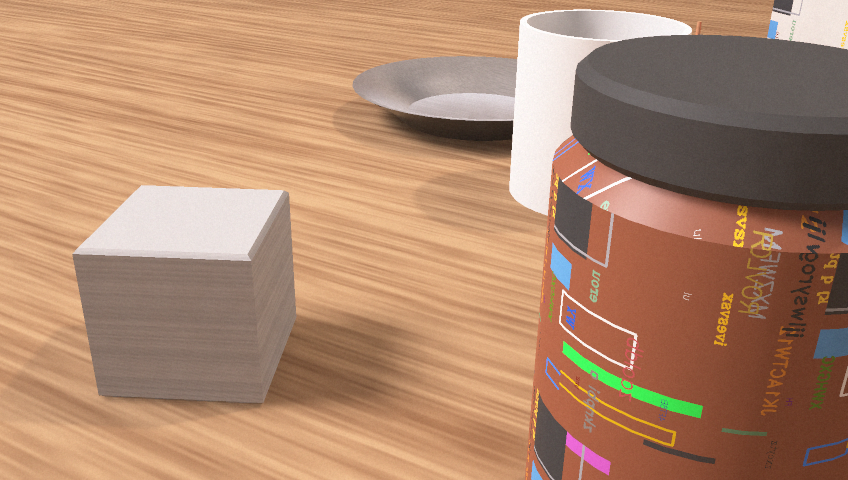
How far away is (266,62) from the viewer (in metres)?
0.649

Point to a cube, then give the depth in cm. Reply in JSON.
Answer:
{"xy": [189, 293], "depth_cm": 23.1}

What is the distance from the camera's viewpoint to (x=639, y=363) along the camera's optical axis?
142 millimetres

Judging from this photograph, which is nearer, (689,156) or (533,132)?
(689,156)

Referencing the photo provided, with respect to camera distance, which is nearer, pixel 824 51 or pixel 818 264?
pixel 818 264

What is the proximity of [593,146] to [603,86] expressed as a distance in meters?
0.011

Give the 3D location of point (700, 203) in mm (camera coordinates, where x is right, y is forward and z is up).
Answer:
(44, 131, 6)

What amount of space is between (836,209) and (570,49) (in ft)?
0.762

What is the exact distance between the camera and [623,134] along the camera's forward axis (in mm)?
135

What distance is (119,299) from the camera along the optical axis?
234 millimetres

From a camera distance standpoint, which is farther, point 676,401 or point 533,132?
point 533,132

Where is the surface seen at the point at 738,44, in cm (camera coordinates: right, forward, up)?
(6.4, 16.7, 4.0)

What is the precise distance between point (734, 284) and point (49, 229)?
31.4cm

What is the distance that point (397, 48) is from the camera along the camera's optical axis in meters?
0.703

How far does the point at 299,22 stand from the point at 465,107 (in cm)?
33.8

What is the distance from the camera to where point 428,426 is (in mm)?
240

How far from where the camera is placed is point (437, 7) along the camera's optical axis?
2.930 ft

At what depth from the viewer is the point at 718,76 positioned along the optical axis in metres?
0.142
